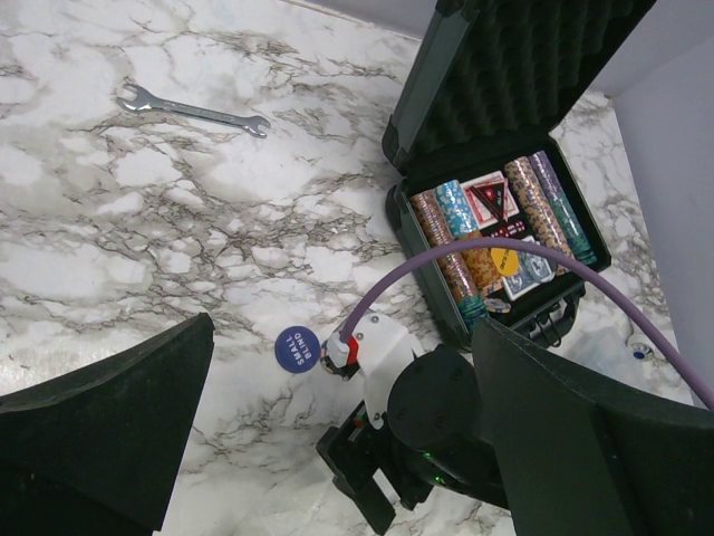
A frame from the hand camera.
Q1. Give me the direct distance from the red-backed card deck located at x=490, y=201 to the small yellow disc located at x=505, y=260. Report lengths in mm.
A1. Approximately 83 mm

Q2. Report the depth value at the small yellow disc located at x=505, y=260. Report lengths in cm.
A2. Approximately 57 cm

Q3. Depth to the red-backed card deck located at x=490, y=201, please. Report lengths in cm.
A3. Approximately 59 cm

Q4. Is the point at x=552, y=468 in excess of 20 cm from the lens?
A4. No

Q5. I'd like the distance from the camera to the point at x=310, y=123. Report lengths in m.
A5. Approximately 0.52 m

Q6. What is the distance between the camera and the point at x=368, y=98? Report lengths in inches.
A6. Approximately 23 in

